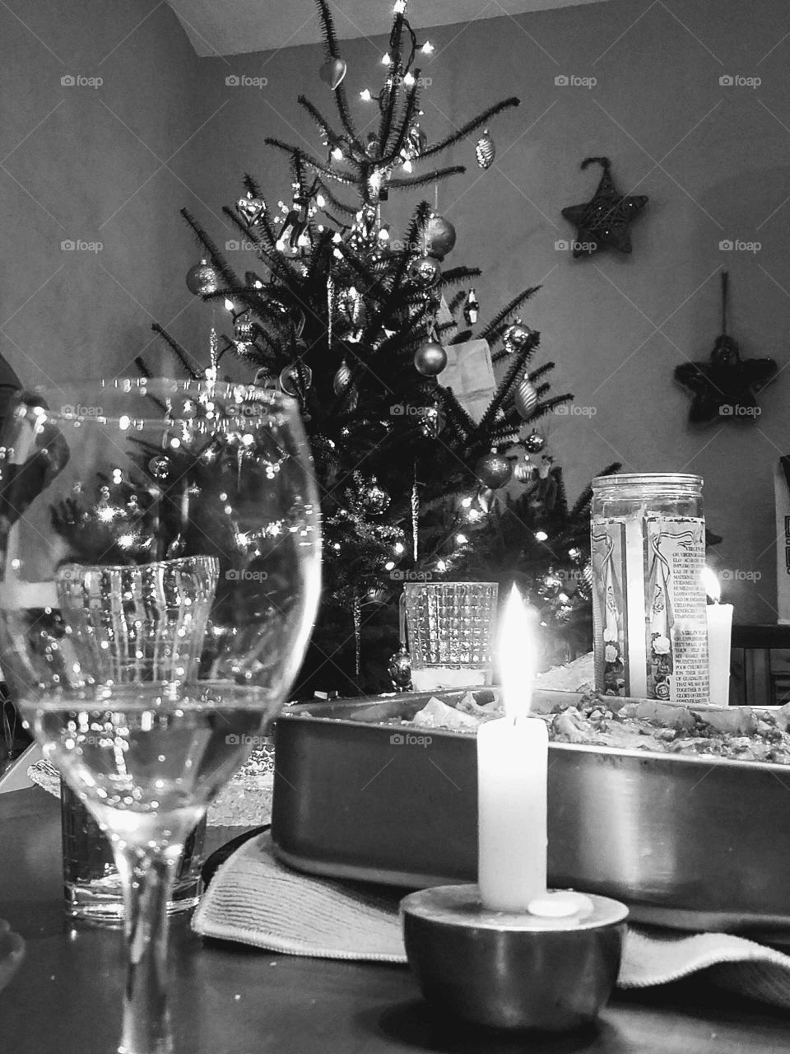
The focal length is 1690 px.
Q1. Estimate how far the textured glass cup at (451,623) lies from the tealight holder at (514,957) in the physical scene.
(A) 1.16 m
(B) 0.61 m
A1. B

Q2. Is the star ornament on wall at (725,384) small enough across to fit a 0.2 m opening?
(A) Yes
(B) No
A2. A

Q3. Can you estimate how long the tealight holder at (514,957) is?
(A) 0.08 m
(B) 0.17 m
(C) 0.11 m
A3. A

